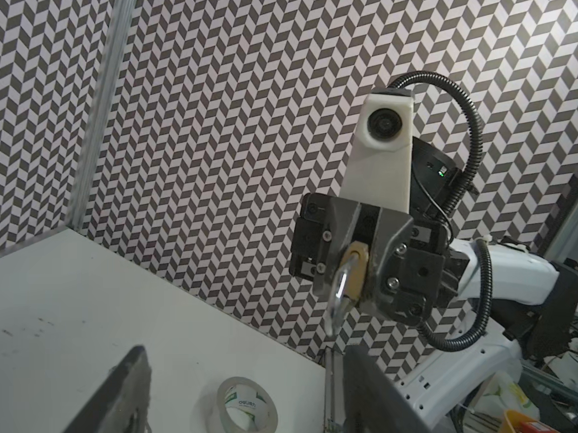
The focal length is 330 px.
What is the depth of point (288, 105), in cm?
74.7
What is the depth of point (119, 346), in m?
0.586
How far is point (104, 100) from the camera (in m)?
0.825
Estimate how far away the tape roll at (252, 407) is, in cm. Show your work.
Physical span: about 10.4 cm
Opposite edges: (213, 409), (276, 409)
Span in pixels = 276 - 213 = 63 px
Distance from the camera = focal length * physical span / span in pixels = 330 * 10.4 / 63 = 54.5 cm
